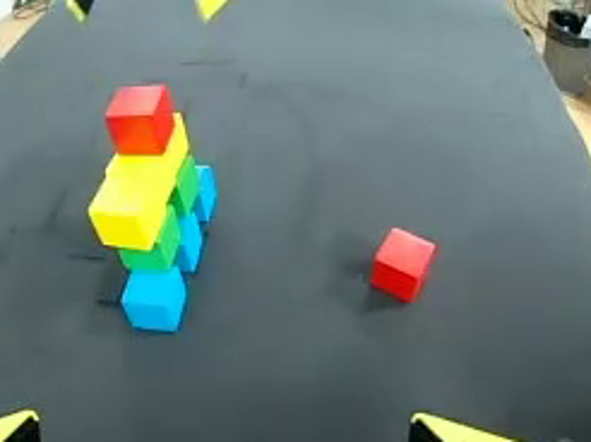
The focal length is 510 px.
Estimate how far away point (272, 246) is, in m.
0.354
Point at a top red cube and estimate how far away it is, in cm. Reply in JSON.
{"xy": [138, 116], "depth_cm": 27.3}
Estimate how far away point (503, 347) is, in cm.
27.8
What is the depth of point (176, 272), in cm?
31.8
